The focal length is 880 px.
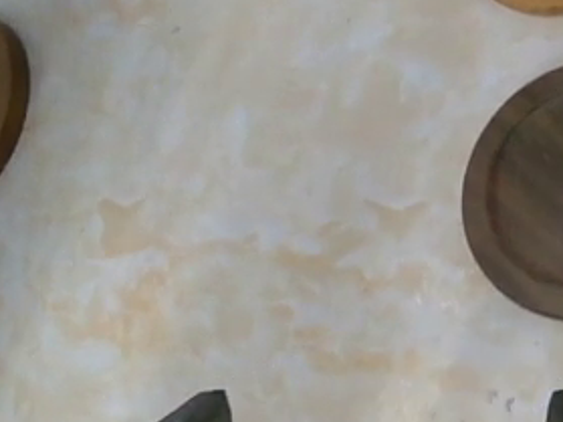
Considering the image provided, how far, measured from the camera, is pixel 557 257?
0.934 ft

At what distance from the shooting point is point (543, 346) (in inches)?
11.24

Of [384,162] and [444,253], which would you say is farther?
[384,162]

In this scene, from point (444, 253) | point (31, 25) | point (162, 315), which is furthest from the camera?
point (31, 25)

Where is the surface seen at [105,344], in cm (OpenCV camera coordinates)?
(-7.9, 6.2, 41.5)

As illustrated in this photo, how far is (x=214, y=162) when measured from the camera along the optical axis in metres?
0.398

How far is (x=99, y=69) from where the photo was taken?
0.461m

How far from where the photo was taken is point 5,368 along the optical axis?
455mm

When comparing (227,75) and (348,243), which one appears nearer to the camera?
(348,243)

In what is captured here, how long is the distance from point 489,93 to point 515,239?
5.9cm

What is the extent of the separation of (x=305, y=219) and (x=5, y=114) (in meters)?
0.202

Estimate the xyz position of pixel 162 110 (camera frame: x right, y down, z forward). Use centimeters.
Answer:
(-5.3, -4.6, 42.6)

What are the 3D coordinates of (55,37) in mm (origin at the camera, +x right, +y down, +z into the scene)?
(-115, -89, 489)

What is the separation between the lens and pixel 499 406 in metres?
0.290

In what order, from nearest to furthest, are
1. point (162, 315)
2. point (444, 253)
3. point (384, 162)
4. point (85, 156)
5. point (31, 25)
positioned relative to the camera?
point (444, 253)
point (384, 162)
point (162, 315)
point (85, 156)
point (31, 25)

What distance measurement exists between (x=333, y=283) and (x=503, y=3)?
0.407ft

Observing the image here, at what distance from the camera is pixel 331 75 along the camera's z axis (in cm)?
36.9

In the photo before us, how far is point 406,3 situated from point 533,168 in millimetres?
96

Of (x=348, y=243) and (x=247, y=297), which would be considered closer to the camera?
(x=348, y=243)

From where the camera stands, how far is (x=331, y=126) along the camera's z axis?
0.362 metres

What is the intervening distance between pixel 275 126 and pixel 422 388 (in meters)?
0.134

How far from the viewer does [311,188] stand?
36.2cm

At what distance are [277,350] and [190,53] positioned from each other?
0.495ft
